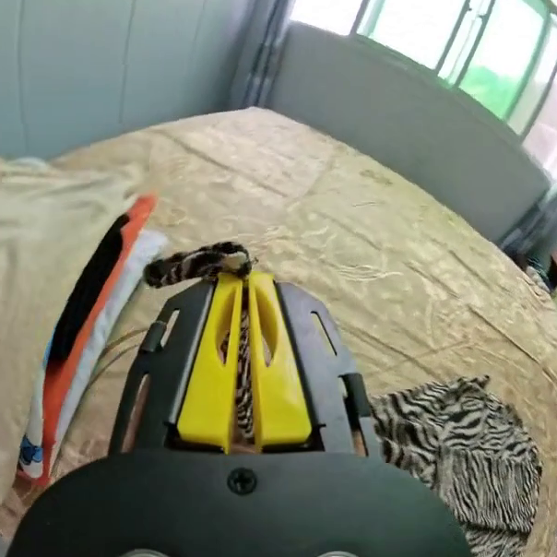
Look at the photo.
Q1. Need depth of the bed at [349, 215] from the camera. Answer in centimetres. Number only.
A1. 77.8

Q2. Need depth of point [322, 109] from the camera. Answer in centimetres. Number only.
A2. 202.5

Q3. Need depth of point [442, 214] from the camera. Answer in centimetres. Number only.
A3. 124.8

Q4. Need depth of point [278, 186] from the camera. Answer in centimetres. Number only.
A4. 71.6

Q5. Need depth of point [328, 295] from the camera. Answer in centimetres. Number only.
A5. 51.9

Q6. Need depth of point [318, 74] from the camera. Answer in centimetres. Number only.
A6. 186.8

